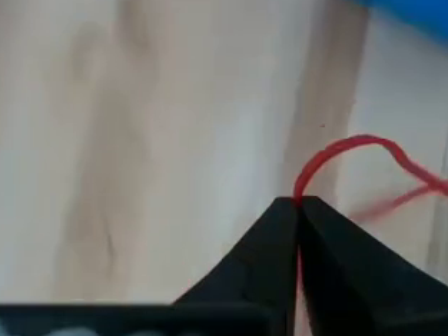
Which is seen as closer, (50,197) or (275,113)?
(275,113)

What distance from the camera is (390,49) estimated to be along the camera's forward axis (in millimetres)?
215

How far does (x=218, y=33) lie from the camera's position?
0.24 metres

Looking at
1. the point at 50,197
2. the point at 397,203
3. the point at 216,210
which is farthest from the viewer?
the point at 50,197

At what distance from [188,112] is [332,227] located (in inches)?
6.37

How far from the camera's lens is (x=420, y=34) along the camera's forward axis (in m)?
0.21

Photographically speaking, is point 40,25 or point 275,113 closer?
point 275,113

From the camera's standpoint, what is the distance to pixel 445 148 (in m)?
0.20

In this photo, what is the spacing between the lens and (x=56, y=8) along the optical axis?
0.27 m

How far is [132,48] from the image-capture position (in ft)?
0.82

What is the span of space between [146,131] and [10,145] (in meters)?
0.08

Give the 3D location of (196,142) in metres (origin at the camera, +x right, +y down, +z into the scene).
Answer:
(-0.013, -0.013, 0.235)

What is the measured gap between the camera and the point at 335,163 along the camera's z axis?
216 millimetres

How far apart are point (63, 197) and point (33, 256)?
3.4cm

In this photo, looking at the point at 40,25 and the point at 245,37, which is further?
the point at 40,25

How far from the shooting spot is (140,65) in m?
0.25

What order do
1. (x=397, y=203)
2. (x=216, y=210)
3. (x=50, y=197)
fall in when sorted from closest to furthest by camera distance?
(x=397, y=203) → (x=216, y=210) → (x=50, y=197)

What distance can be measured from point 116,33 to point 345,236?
0.683 feet

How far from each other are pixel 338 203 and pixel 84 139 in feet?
0.45

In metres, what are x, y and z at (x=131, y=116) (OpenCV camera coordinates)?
(-0.048, -0.027, 0.246)

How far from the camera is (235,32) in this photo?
23.6 cm

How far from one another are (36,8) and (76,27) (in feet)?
0.10

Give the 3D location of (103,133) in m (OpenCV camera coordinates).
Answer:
(-0.063, -0.019, 0.249)
